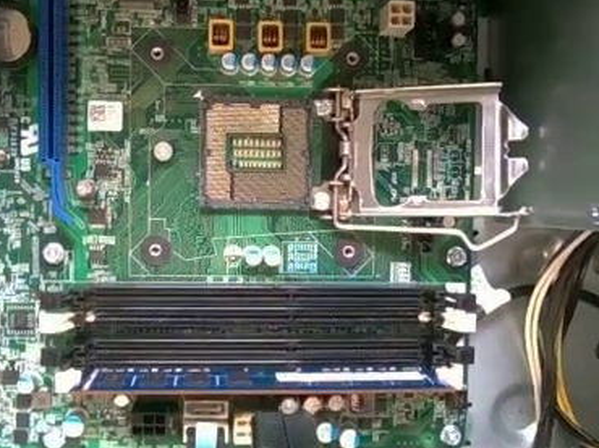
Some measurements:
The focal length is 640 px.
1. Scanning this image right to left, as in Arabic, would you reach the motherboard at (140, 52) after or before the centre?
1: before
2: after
2
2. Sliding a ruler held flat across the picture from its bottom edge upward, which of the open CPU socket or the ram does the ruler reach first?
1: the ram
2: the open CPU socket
1
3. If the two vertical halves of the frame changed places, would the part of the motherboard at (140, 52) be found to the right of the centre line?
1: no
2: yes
2
